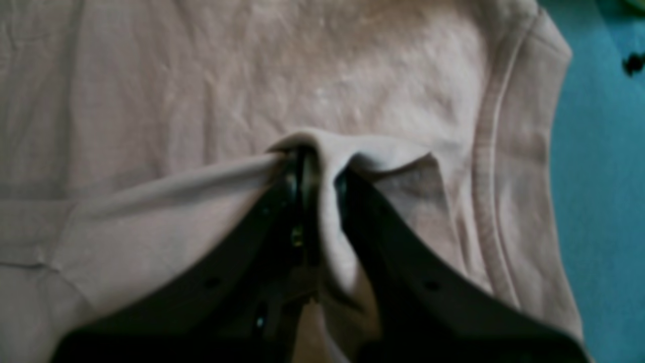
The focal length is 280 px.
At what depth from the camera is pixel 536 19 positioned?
0.411 feet

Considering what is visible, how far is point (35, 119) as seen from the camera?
0.161 metres

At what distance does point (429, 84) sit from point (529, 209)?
7.3 centimetres

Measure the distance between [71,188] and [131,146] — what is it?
0.042 m

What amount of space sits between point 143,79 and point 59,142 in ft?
0.202

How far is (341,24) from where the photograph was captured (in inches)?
5.60

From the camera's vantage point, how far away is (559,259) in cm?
12.1

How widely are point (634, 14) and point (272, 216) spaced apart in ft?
0.628

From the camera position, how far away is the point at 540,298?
0.120 metres

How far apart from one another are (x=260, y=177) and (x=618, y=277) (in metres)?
0.165

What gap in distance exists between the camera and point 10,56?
0.555 feet

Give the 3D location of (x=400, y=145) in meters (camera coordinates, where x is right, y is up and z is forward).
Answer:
(0.033, 0.016, 0.118)

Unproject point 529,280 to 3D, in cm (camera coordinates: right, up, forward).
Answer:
(9.1, -4.4, 12.1)

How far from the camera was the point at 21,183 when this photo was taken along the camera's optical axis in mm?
158

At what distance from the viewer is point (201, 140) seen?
144 mm

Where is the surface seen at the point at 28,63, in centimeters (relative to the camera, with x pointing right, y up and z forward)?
(-18.1, 7.3, 16.6)

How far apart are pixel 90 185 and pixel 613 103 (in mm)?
265

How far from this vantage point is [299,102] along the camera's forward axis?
0.140 meters
